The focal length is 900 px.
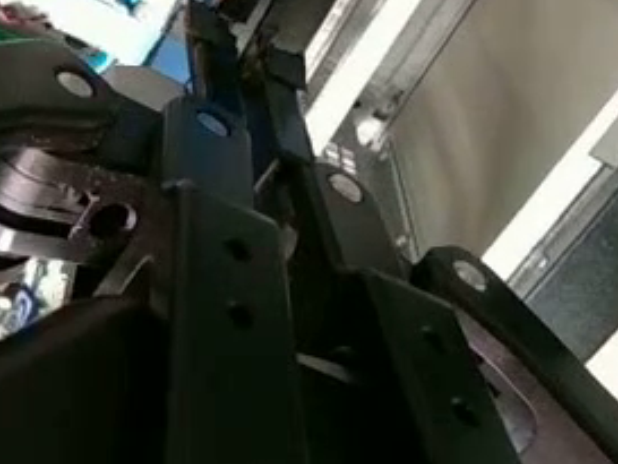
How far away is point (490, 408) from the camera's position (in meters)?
0.09

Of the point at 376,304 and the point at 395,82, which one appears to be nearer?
the point at 376,304

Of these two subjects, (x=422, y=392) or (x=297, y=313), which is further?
(x=297, y=313)

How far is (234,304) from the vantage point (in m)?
0.09

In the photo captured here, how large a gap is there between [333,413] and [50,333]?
2.9 cm

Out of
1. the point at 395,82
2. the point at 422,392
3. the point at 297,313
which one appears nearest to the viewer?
the point at 422,392

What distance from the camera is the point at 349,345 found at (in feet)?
0.33

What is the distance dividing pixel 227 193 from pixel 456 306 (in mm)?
35

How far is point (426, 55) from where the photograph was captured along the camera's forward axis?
0.33m

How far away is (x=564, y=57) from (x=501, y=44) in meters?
0.05

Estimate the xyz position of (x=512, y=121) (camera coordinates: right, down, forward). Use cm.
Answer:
(5.4, -3.0, 24.9)

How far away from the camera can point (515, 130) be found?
0.24 m

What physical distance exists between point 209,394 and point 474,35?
249mm

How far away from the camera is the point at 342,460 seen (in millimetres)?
86

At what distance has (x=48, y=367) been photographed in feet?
0.25

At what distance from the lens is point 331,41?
173 millimetres

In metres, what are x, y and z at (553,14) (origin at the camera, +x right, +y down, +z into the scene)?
(0.064, -0.058, 0.243)

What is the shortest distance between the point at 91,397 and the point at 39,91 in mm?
41

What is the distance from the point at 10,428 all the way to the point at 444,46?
0.28 metres

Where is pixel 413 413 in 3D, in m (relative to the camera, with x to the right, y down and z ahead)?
(0.009, 0.016, 0.086)

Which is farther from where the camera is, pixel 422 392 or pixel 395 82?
pixel 395 82

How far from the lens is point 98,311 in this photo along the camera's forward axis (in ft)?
0.28

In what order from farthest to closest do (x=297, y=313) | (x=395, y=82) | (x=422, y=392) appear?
(x=395, y=82), (x=297, y=313), (x=422, y=392)
